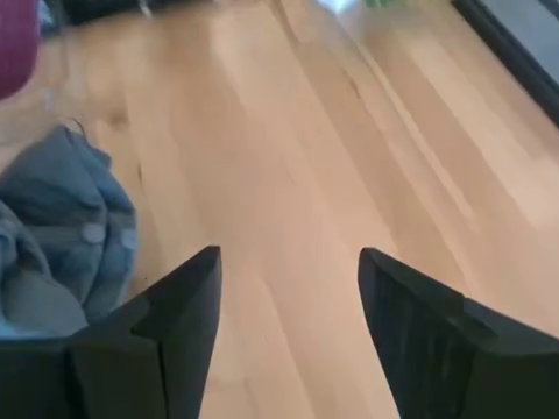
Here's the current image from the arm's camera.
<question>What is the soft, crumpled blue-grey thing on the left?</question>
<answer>A piece of cloth or fabric</answer>
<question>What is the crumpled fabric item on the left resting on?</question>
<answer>A wooden surface</answer>
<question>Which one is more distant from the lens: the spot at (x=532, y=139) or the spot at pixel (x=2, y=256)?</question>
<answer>the spot at (x=532, y=139)</answer>
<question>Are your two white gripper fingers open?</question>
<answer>Your gripper fingers are open, but they are black, not white.</answer>
